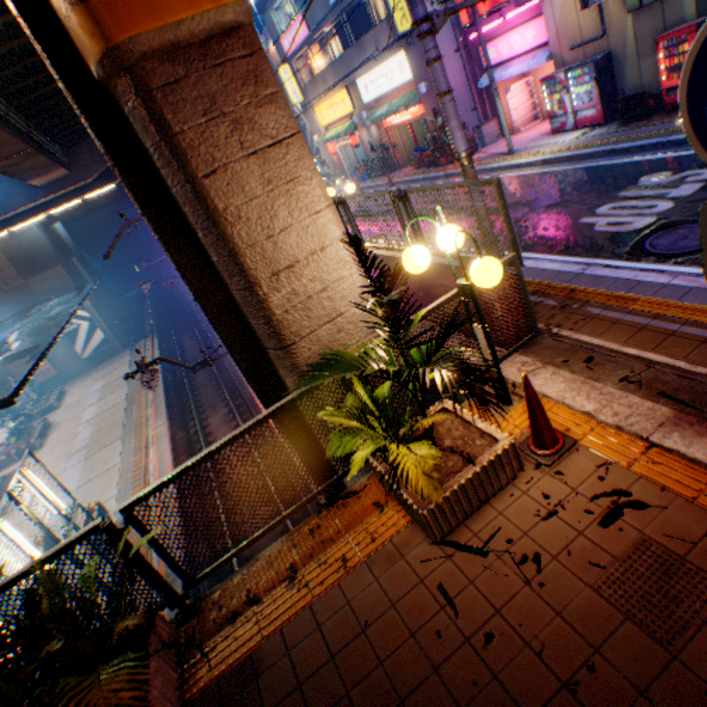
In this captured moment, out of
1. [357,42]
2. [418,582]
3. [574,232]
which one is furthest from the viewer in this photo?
[357,42]

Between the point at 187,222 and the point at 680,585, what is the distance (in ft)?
17.8

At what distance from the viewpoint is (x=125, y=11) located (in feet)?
12.0

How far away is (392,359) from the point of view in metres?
4.04

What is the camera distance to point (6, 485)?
81.9 ft

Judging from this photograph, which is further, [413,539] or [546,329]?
[546,329]

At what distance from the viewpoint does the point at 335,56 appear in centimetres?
2596

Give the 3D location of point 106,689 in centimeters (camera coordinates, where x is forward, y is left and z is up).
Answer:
(306, 158, -213)

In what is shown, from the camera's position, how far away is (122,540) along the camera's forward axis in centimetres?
367

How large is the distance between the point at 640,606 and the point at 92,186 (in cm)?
3696

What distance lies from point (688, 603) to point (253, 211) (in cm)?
468

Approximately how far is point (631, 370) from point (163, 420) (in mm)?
24631

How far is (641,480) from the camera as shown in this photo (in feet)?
11.8

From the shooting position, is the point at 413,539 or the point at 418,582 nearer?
the point at 418,582

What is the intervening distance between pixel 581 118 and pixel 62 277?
41.0 m

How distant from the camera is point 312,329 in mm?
5200

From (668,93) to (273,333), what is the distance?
14.8m

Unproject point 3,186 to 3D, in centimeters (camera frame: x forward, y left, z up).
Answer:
(2815, 2164, 1047)

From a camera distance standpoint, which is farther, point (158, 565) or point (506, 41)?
point (506, 41)

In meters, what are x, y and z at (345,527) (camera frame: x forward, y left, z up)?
(4.52, 0.08, -1.69)

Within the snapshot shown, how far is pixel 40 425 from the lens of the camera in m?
31.8

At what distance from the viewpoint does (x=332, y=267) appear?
5094 millimetres

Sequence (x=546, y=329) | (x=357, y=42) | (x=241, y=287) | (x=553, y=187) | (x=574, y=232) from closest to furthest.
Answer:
(x=241, y=287)
(x=546, y=329)
(x=574, y=232)
(x=553, y=187)
(x=357, y=42)
